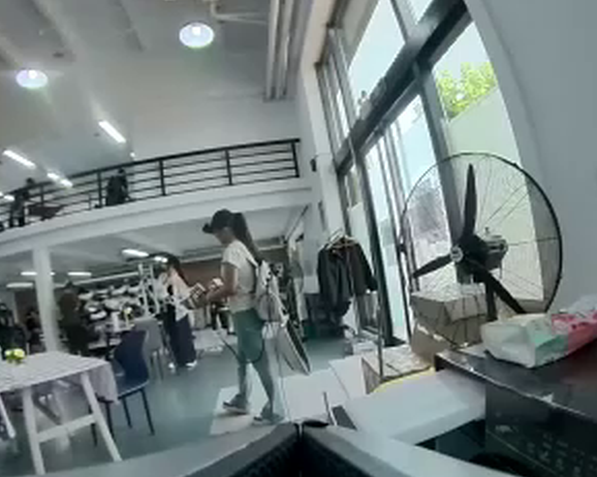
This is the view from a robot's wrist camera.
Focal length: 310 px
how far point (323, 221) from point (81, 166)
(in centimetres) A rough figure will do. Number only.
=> 440
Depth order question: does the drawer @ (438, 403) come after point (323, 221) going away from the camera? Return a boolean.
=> False
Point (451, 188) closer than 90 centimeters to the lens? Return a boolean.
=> False
